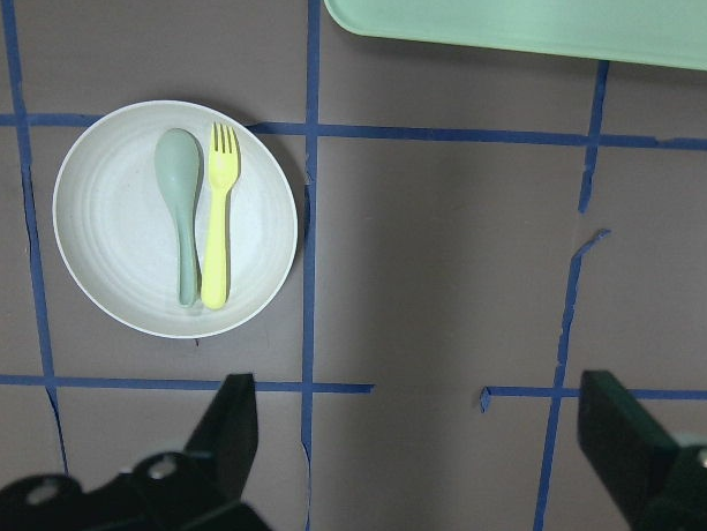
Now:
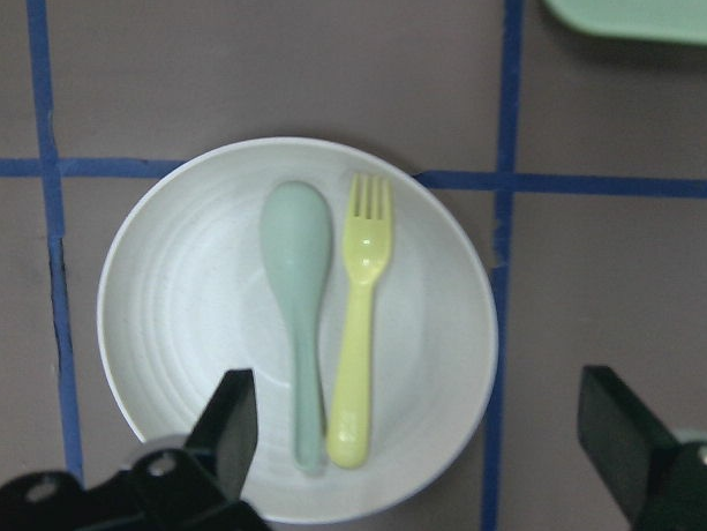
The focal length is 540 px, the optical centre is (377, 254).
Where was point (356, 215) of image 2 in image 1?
[216, 150]
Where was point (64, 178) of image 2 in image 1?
[30, 126]
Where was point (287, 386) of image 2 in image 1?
[175, 259]
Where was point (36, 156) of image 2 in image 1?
[12, 112]
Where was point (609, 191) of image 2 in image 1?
[376, 136]
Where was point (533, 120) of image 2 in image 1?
[326, 91]
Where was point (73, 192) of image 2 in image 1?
[36, 135]
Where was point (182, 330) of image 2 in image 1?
[109, 224]
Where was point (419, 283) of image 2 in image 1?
[260, 195]
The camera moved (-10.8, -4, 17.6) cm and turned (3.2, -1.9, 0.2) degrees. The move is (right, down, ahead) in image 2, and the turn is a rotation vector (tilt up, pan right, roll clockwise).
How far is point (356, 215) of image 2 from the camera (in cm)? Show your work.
In image 1: (216, 150)
Lens distortion: small
With the camera's turn undone = (216, 150) rotated by (-3.2, 1.9, -0.2) degrees = (236, 182)
Disparity in x = 236 − 356 = -120 px
Pixels from centre = 236 − 377 = -141 px
Depth = (focal length × move right − pixels from centre × move ahead) / disparity = (540 × (-10.8) − (-141) × 17.6) / (-120) = (-5832 − (-2481.6)) / (-120) = -3350.4 / (-120) = 27.9 cm
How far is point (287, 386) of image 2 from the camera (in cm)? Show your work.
In image 1: (175, 259)
Lens distortion: small
With the camera's turn undone = (175, 259) rotated by (-3.2, 1.9, -0.2) degrees = (195, 290)
Disparity in y = 290 − 386 = -96 px
Pixels from centre = 290 − 254 = 36 px
Depth = (focal length × move down − pixels from centre × move ahead) / disparity = (540 × (-4) − 36 × 17.6) / (-96) = (-2160 − 633.6) / (-96) = -2793.6 / (-96) = 29.1 cm
